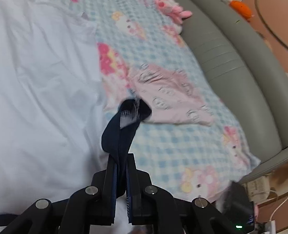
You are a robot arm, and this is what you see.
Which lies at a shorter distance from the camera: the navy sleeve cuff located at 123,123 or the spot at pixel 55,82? navy sleeve cuff located at 123,123
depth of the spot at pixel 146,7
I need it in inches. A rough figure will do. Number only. 28
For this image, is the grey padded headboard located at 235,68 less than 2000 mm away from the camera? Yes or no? yes
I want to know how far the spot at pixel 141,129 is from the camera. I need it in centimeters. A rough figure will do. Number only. 31
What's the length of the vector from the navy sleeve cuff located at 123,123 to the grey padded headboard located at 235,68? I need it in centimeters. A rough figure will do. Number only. 82
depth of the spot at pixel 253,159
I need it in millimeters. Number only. 576
